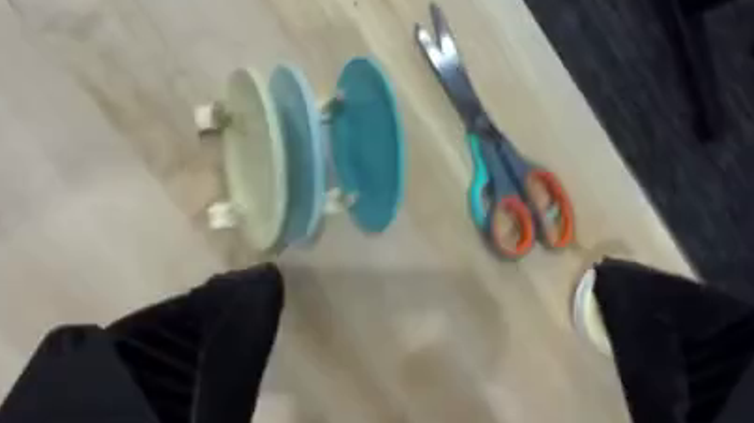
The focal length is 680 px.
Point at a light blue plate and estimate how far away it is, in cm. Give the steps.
Pixel: (365, 118)
Edge pixels: (366, 58), (366, 231)
Apparent size = 231 − 58 = 173 px
True size ≈ 12.0 cm
Depth = focal length × true size ÷ apparent size = 680 × 12.0 ÷ 173 = 47.2 cm
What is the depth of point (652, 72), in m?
1.63
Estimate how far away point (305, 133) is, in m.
0.39
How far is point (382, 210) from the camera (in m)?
0.45
